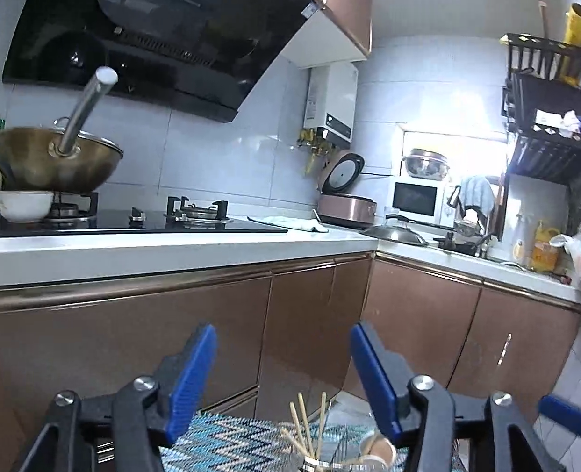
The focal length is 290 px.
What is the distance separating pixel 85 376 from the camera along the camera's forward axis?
0.319m

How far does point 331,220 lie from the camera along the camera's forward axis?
1537 mm

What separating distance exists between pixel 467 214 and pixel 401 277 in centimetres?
56.9

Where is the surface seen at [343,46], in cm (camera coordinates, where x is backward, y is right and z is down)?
(-108.8, 24.4, -87.1)

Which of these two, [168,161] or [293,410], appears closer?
[293,410]

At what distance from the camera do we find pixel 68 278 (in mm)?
290

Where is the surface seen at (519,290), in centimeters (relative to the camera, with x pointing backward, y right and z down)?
(-75.1, 79.9, 17.7)

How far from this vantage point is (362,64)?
169.5 cm

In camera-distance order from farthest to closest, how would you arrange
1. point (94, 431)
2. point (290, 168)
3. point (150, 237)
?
point (290, 168) → point (150, 237) → point (94, 431)

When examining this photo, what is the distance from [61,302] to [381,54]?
2.098 meters

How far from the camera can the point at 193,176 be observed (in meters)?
1.056

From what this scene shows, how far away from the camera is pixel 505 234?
120.8 cm

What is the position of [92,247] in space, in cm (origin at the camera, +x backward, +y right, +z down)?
(-31.6, -26.3, 1.2)

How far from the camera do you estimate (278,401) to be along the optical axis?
77.4cm

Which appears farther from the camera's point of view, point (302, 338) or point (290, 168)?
point (290, 168)

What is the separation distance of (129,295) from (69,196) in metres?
0.358

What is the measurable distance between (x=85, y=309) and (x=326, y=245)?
1.987 ft

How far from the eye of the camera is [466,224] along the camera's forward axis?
1253 mm

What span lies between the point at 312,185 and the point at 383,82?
34.02 inches

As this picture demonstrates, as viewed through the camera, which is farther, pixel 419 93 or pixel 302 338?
pixel 419 93

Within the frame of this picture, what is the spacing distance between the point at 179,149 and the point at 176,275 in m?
0.705

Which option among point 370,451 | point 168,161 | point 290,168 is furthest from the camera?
point 290,168

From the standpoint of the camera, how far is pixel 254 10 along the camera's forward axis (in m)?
0.704
